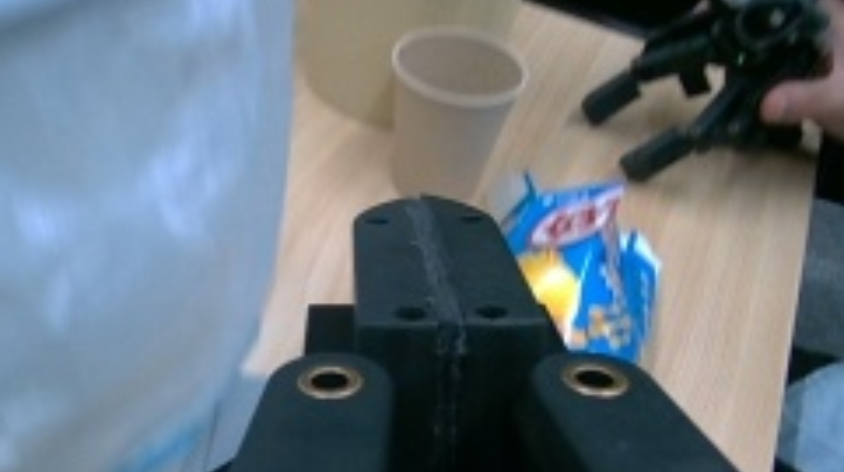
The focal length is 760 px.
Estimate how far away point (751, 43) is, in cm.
44.6
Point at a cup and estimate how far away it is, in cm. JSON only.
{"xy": [460, 68], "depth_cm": 44.5}
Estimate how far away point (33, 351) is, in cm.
12.8
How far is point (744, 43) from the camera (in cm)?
45.1
